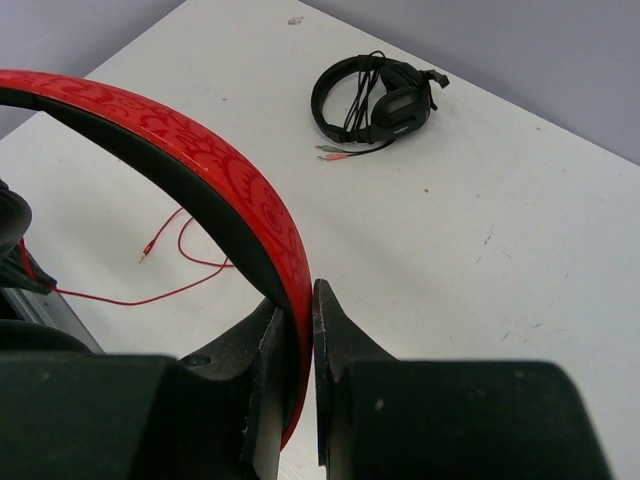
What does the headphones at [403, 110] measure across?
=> about 7.7 in
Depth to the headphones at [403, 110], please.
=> about 22.5 in
